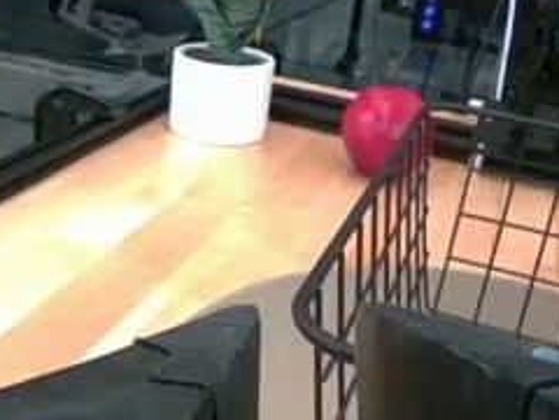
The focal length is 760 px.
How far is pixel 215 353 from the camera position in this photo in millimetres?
74

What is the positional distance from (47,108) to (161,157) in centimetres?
12.1

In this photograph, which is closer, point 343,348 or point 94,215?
point 343,348

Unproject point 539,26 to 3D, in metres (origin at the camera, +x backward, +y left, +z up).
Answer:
(-0.694, -0.234, 0.166)

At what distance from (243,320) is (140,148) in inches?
23.07

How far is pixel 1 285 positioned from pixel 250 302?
144mm

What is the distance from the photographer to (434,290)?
48.9cm

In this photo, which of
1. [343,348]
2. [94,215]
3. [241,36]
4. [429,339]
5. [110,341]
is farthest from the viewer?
[241,36]

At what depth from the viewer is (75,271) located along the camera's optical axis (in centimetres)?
45.1

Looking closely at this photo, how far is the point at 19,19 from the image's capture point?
3.571 m

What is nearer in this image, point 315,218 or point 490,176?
point 315,218

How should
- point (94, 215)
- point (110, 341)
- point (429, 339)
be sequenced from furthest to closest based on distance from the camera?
point (94, 215), point (110, 341), point (429, 339)

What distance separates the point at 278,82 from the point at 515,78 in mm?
263

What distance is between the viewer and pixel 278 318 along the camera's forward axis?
0.432m

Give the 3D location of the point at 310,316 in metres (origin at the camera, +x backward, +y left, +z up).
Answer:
(-0.213, -0.008, -0.030)

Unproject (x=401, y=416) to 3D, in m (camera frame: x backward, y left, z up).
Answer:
(-0.083, -0.013, -0.023)

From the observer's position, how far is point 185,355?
0.072 metres

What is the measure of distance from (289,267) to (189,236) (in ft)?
0.243

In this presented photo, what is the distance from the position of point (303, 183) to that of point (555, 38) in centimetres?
26.1

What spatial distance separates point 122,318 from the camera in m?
0.412

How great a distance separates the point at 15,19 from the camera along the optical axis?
357.7 centimetres

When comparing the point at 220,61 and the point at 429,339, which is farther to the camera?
the point at 220,61

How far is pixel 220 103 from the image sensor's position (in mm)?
683
